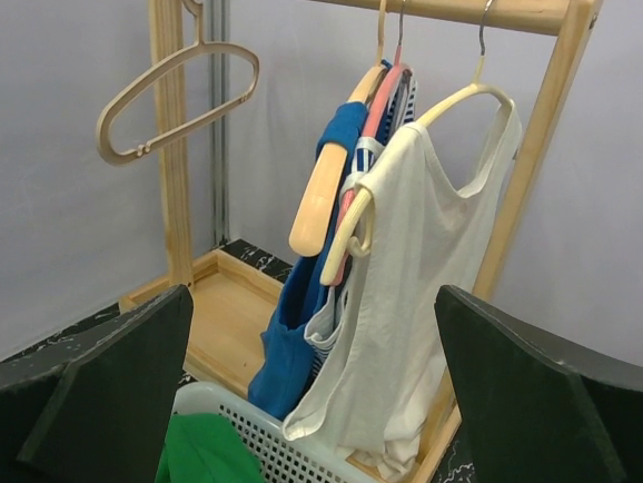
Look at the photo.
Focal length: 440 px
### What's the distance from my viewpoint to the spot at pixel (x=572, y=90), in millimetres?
565 mm

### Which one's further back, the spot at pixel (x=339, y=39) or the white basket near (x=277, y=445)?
the spot at pixel (x=339, y=39)

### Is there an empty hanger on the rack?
Yes, the hanger on the left has no clothing on it.

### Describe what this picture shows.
A wooden clothes rack holds an empty hanger and several tops on hangers, with a basket containing green fabric below and two dark gripper fingers in the foreground.

